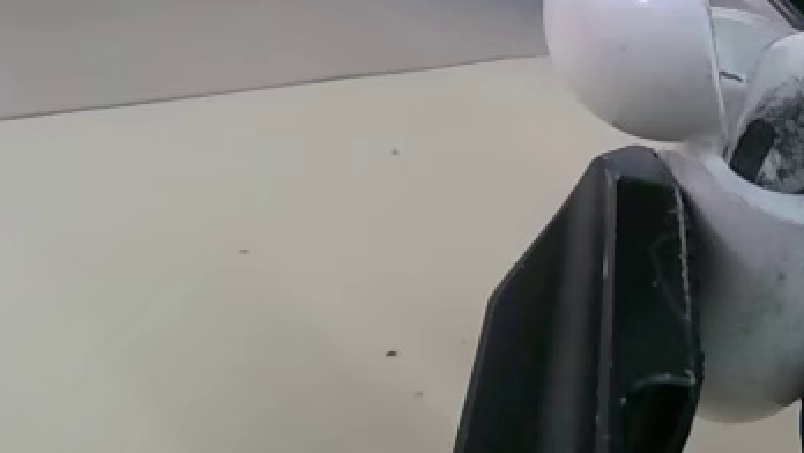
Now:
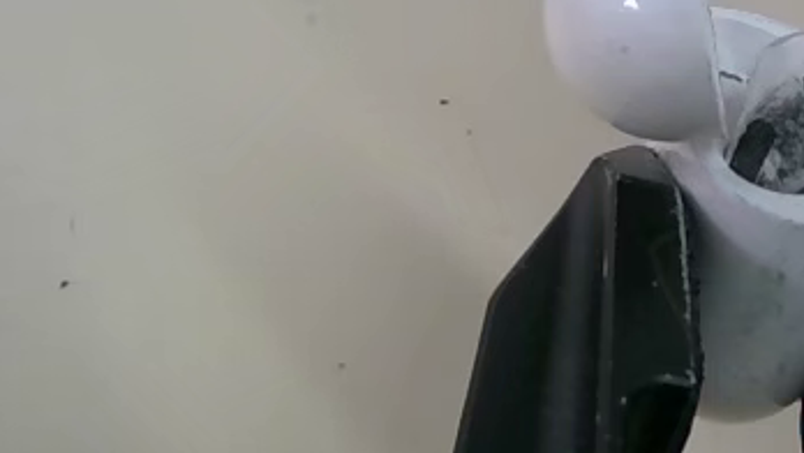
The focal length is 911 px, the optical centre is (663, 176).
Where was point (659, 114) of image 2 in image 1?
on the gripper
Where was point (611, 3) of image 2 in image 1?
moved
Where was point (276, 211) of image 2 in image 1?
out of view
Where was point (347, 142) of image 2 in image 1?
[286, 417]
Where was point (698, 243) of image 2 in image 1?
on the gripper
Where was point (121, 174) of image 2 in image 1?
out of view
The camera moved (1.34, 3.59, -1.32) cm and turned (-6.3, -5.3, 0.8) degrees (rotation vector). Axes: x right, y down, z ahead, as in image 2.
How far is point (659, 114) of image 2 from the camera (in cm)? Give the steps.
In image 1: it moves with the camera, so can't triangulate
Depth ~ 7.2 cm
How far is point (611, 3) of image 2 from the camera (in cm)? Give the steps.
In image 1: it moved, so can't triangulate
Depth ~ 6.7 cm
